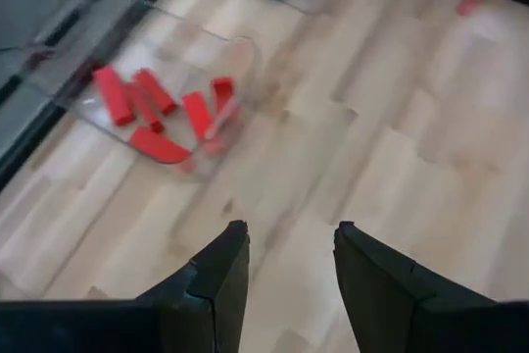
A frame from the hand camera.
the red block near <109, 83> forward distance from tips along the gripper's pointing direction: 36.2 cm
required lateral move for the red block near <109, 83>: Left
